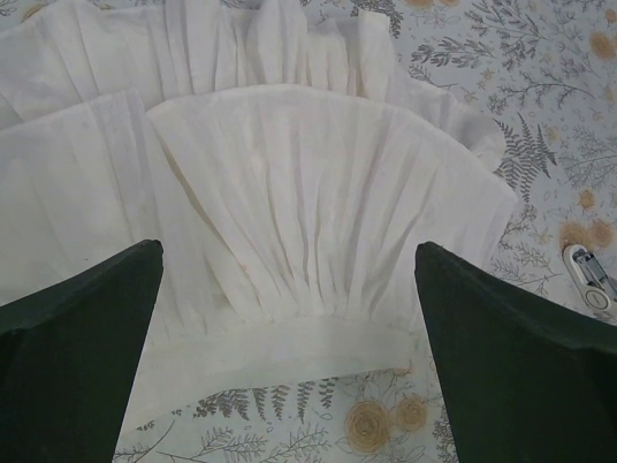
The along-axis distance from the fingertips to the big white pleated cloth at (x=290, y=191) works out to 139 mm.
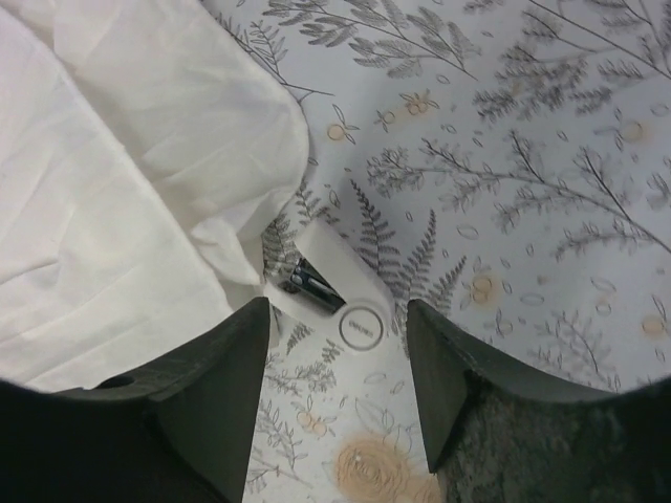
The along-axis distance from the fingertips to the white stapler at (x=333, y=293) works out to 32 mm.
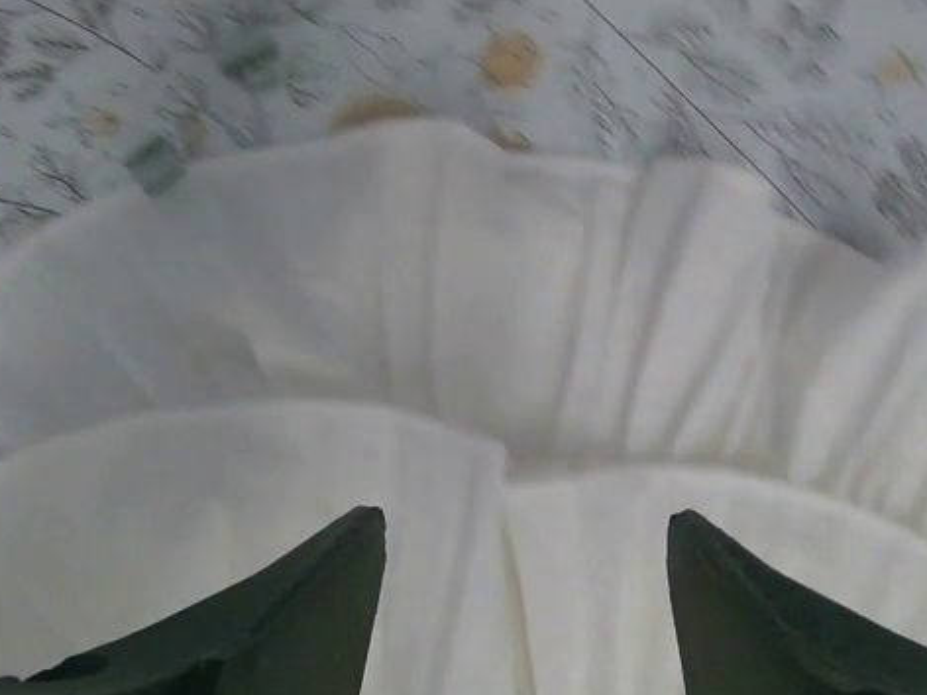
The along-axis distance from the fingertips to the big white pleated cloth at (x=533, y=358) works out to 108 mm.
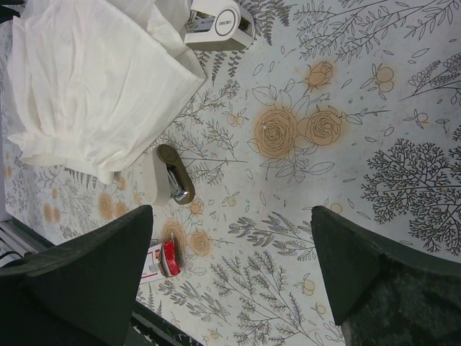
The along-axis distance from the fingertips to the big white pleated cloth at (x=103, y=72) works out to 206 mm.
